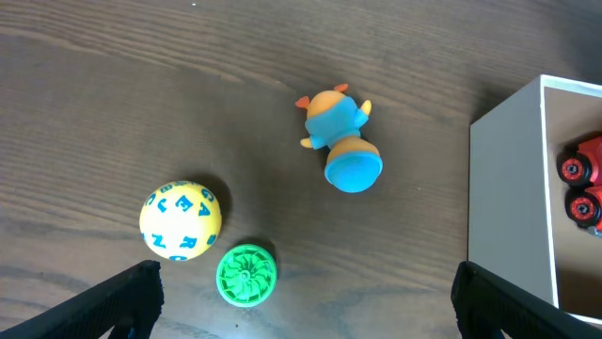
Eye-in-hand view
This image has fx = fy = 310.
Prompt: If this photo were mirrored left to right, would the yellow lettered ball end up on the left half?
Response: no

Prompt: Was the camera aimed too far right to have the yellow lettered ball centred?
Response: yes

Prompt: Picture a shutter sliding up over the image from the bottom. Which gets covered first: the green disc or the yellow lettered ball?
Response: the green disc

Prompt: If the items were numbered upward starting from the bottom of the picture, which of the yellow lettered ball or the green disc gets the larger number?
Response: the yellow lettered ball

Prompt: As the wrist camera sees it, which direction, right or left, brings the gripper toward contact with the green disc?
Response: left

Prompt: In the camera's view, which direction should the gripper travel to get farther from the green disc, right or left?
Response: right

